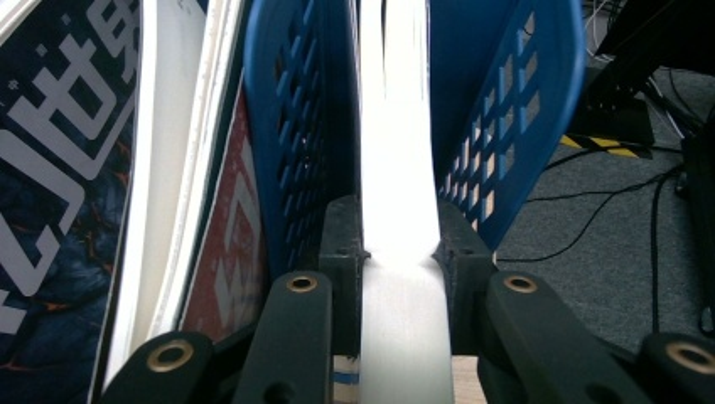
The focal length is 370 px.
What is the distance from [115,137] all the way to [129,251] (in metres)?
0.098

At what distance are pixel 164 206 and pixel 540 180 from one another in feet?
3.857

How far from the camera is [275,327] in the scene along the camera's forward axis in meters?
0.061

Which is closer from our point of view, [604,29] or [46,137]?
[46,137]

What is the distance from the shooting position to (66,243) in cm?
13.0

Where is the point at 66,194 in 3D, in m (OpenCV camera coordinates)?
(-0.102, -0.003, 0.127)

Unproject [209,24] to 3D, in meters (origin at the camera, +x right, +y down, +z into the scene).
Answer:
(-0.041, -0.050, 0.103)

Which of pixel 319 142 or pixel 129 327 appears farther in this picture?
pixel 319 142

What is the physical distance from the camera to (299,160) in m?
0.169

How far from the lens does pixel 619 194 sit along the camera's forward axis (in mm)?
1079

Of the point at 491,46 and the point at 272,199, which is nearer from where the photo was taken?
the point at 272,199

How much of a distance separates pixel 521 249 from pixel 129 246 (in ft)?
3.477

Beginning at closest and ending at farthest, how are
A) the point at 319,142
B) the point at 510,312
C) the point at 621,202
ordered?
the point at 510,312 < the point at 319,142 < the point at 621,202

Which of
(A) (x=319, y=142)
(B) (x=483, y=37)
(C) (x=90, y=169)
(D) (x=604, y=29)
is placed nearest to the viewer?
(C) (x=90, y=169)

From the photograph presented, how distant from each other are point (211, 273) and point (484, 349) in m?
0.061

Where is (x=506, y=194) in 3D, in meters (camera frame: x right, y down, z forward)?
(0.051, -0.002, 0.124)

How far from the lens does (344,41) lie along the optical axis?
176 millimetres

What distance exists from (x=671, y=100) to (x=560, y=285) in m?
0.833

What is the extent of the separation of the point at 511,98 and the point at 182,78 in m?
0.111

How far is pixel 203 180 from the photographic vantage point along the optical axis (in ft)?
0.268

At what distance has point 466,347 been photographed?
80 millimetres

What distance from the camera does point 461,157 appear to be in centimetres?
20.2

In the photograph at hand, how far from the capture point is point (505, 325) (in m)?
0.063
